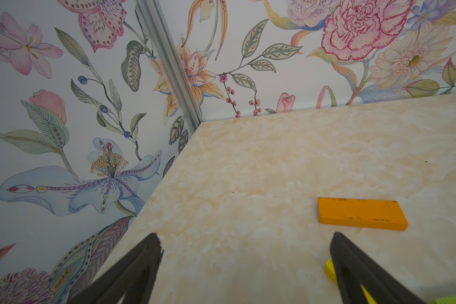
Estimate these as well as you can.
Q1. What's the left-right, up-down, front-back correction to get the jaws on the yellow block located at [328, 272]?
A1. right by 3.2 inches / down by 3.6 inches / forward by 1.4 inches

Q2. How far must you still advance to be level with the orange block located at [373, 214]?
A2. about 3.2 inches

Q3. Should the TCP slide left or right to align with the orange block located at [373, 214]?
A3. right

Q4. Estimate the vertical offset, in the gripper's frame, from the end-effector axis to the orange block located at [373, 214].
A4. down by 2.7 inches

